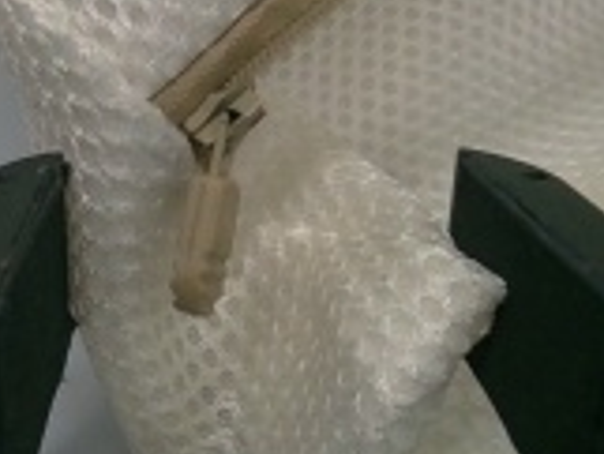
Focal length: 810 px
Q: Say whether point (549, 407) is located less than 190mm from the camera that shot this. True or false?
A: true
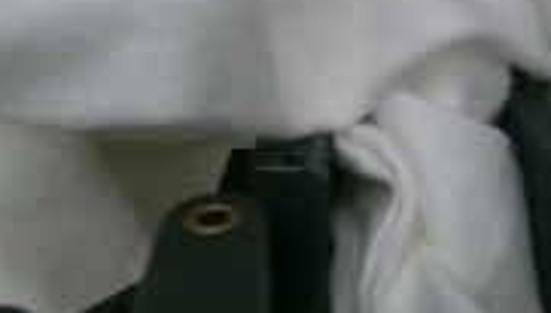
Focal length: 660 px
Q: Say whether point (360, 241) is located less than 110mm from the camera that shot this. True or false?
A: true
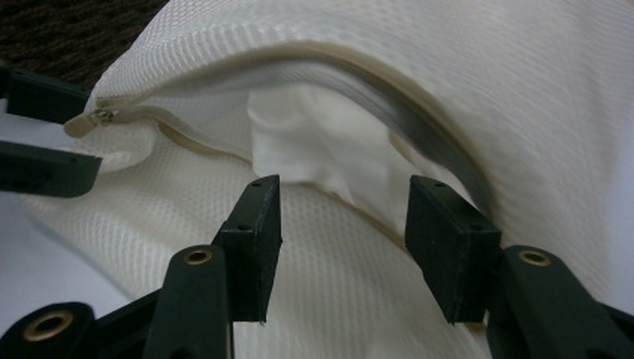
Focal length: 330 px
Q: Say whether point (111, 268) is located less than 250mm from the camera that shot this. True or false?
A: true
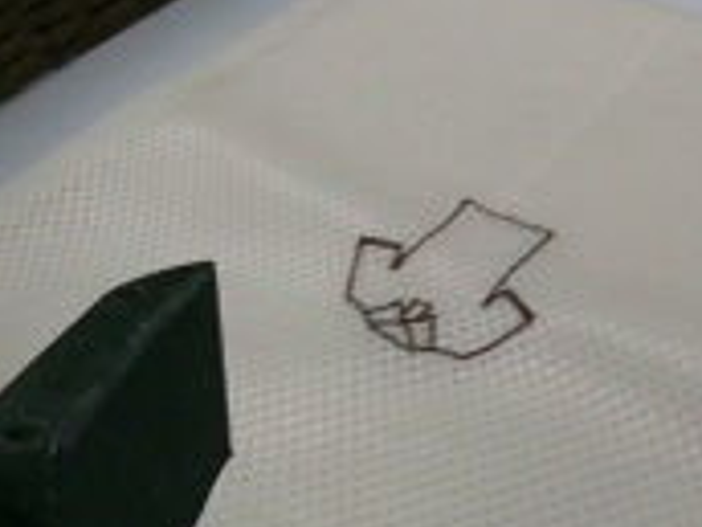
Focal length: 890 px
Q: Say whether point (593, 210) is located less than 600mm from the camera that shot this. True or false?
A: true
